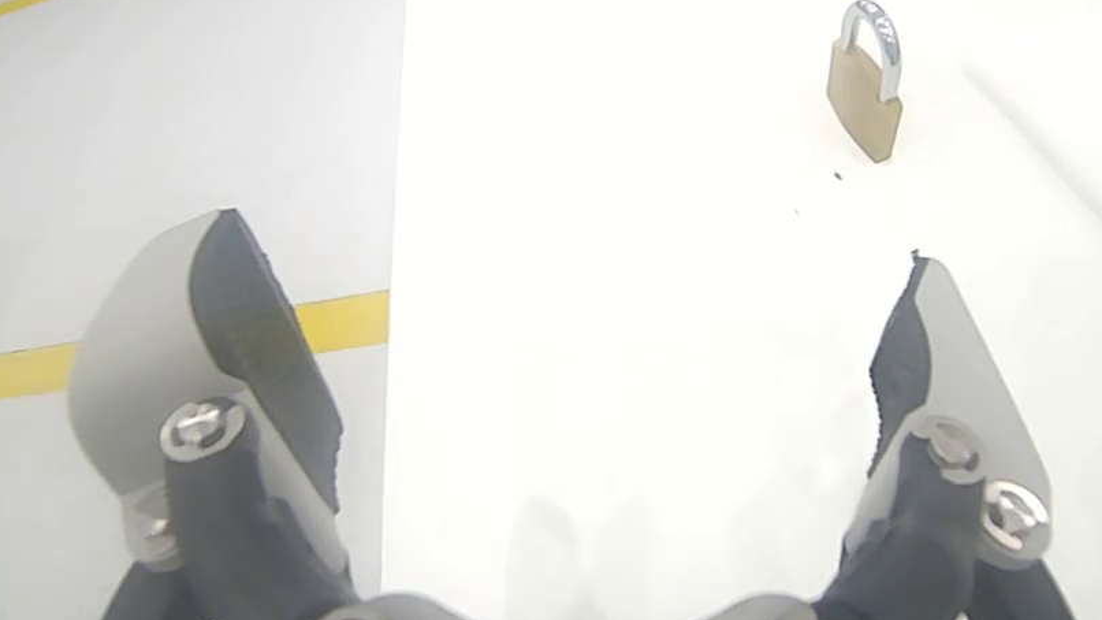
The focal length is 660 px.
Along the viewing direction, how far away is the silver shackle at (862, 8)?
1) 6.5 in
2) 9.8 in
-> 2
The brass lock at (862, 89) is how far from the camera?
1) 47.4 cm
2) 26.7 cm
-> 2
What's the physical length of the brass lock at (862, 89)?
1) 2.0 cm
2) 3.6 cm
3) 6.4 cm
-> 3
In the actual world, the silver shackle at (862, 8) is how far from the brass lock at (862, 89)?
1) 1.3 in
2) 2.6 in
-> 1
